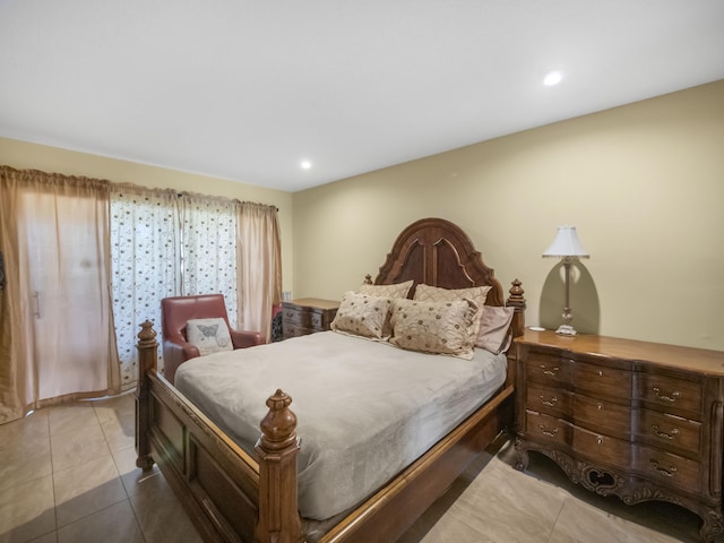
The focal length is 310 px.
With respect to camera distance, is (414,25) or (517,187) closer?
(414,25)

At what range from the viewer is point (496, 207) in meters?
2.76

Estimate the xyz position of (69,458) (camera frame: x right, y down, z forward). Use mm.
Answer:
(-2022, 1294, 2137)

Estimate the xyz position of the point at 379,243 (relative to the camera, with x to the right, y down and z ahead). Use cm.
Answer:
(21, -33, 364)

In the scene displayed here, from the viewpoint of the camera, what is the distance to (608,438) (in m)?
1.75

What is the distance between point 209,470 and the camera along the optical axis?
1396 mm

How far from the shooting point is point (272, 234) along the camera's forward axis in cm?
443

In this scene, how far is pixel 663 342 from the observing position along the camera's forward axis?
2045mm

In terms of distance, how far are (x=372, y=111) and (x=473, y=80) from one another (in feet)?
2.34

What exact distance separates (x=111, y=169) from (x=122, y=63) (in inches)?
75.5

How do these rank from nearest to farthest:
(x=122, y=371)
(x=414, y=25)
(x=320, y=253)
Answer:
(x=414, y=25)
(x=122, y=371)
(x=320, y=253)

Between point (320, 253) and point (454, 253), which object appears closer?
point (454, 253)

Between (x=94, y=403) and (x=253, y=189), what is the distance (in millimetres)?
2941

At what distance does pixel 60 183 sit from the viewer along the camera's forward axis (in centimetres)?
288

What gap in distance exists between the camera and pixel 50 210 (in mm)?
2836

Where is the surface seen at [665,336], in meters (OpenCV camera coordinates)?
(2.00, 0.43, 2.04)

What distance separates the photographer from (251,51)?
5.38ft

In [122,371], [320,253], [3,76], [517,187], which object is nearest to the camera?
[3,76]

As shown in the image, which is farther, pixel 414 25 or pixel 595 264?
pixel 595 264

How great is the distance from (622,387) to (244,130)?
315cm

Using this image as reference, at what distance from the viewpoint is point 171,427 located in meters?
1.76

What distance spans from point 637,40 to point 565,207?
1103mm

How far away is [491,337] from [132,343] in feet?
11.7
